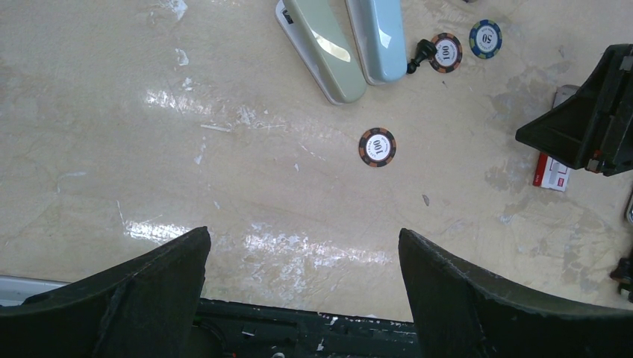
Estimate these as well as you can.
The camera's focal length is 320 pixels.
Where along the depth axis is point [192, 270], counting from the camera? Round it.
=> 12 centimeters
How far away from the viewer does point [27, 112] sit? Round it.
=> 25 centimeters
Tell me which of point [443, 321] and point [488, 308] is more distant from the lens.
=> point [443, 321]
If you measured straight from point [488, 308] to point [443, 321] with a ruler, what would you get? Round it.
=> 3 centimeters
